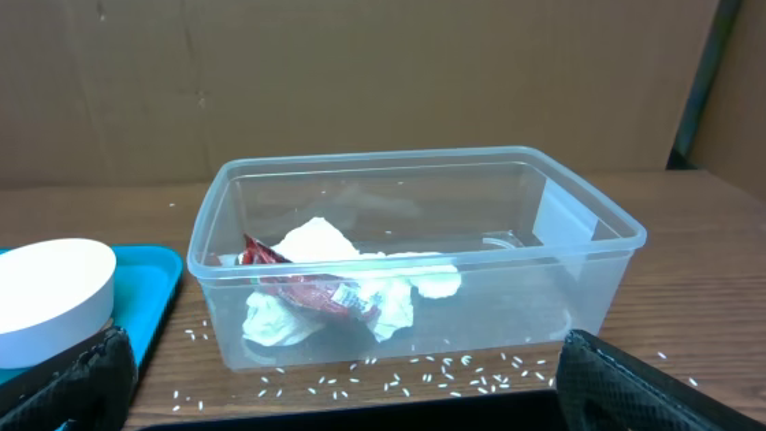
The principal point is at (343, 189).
1. Tell me the coordinates of the red wrapper in the camera's frame of reference, where the axes are x right, y up, z forward, in millimetres.
(-12, -70, 295)
